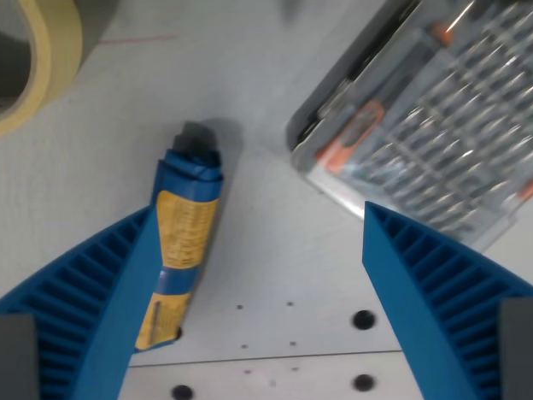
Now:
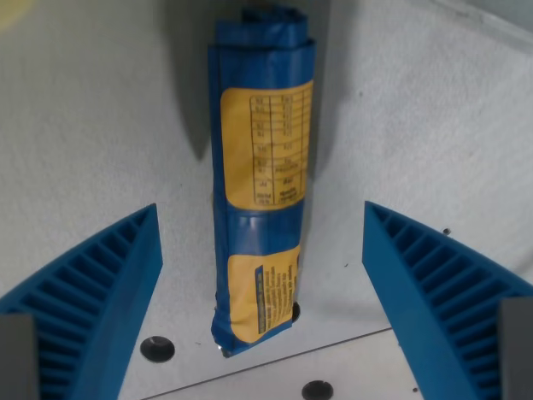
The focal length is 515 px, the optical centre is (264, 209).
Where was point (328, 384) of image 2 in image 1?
[190, 390]
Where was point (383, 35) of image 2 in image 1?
[270, 179]
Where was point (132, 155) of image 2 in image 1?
[93, 206]
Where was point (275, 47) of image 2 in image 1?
[197, 178]
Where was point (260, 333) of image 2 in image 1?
[148, 344]
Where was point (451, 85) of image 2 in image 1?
[307, 218]
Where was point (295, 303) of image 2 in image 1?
[179, 329]
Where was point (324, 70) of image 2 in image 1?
[231, 188]
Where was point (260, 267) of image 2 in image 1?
[159, 301]
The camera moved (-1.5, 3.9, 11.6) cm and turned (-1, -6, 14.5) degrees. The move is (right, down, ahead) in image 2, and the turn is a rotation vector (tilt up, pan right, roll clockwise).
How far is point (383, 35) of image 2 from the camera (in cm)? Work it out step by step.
In image 1: (270, 179)
Lens distortion: small
Corrected for the turn = (270, 179) rotated by (1, 6, -14.5) degrees = (315, 162)
Disparity in y = 162 - 35 = 127 px
Pixels from centre = 162 - 209 = -47 px
Depth = (focal length × move down - pixels from centre × move ahead) / disparity = (515 × 3.9 - (-47) × 11.6) / 127 = (2008.5 - (-545.2)) / 127 = 2553.7 / 127 = 20.1 cm
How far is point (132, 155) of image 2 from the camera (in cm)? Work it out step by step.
In image 1: (93, 206)
Lens distortion: small
Corrected for the turn = (93, 206) rotated by (1, 6, -14.5) degrees = (154, 232)
Disparity in y = 232 - 155 = 77 px
Pixels from centre = 232 - 209 = 23 px
Depth = (focal length × move down - pixels from centre × move ahead) / disparity = (515 × 3.9 - 23 × 11.6) / 77 = (2008.5 - 266.8) / 77 = 1741.7 / 77 = 22.6 cm
